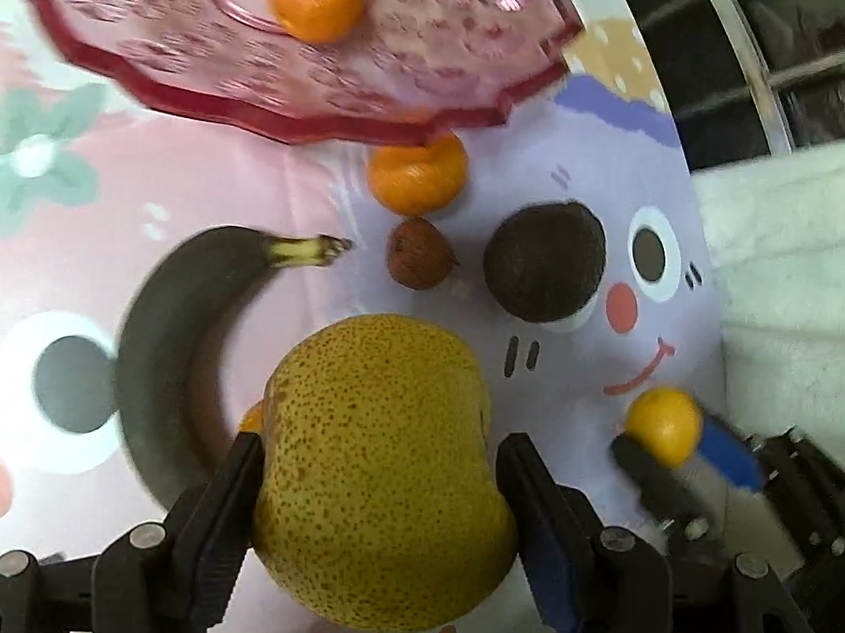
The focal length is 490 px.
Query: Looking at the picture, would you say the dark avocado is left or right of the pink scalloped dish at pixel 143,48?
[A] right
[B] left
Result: [A]
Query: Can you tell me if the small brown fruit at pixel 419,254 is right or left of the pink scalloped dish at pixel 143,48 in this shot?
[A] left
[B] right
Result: [B]
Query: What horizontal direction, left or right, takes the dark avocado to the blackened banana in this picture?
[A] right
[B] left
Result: [B]
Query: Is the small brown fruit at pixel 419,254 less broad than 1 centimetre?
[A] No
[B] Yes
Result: [A]
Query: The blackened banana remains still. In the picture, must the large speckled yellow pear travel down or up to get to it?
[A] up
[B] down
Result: [A]
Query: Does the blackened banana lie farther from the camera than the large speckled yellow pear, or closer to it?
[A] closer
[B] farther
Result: [B]
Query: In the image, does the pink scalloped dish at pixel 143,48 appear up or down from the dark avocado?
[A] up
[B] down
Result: [A]
